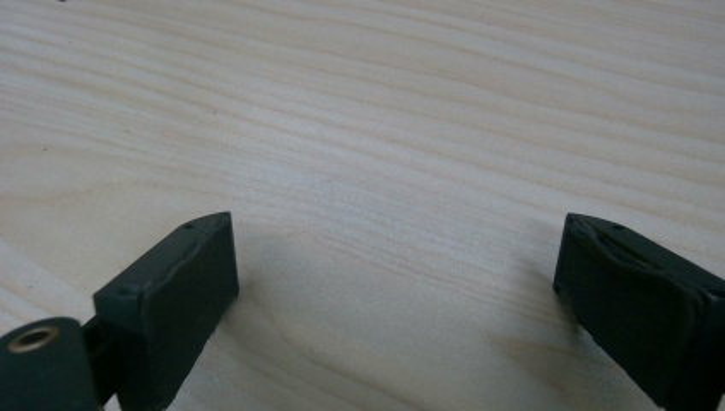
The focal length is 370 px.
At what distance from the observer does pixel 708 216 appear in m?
0.111

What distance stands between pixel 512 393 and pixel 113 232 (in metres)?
0.117

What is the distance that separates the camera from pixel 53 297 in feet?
0.328

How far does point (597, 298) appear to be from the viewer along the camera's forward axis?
0.072 metres

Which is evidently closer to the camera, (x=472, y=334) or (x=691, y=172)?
(x=472, y=334)

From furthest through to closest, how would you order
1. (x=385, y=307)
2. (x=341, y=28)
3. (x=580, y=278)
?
(x=341, y=28) → (x=385, y=307) → (x=580, y=278)

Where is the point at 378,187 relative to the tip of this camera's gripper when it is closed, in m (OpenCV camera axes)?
(-0.004, -0.012, 0.004)

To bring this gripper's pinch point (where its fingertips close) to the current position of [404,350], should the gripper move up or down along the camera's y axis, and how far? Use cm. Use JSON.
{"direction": "down", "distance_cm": 3.0}

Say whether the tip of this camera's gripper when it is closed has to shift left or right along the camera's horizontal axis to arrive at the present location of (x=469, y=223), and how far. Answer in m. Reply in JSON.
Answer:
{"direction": "right", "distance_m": 0.023}

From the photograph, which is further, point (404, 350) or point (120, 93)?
point (120, 93)

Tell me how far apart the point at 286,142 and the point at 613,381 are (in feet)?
0.369

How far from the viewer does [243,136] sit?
0.413ft

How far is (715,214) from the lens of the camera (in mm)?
111

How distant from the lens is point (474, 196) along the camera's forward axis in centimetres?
11.4

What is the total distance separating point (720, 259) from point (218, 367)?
0.139 metres

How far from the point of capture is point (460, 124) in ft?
0.420

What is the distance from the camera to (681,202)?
0.371ft

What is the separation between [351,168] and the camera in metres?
0.119

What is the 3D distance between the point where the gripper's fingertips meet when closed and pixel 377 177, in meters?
0.017

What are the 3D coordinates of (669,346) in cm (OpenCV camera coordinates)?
(4.8, 2.2, 5.7)

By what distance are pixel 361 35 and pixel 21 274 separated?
0.453 feet

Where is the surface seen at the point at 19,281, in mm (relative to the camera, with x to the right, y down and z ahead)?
(-95, 21, 102)

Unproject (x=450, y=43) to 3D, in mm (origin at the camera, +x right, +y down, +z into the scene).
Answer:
(35, -64, 148)

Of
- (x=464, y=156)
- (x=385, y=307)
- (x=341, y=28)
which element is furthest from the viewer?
(x=341, y=28)

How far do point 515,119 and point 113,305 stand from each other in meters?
0.125

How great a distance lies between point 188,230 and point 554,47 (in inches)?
5.88
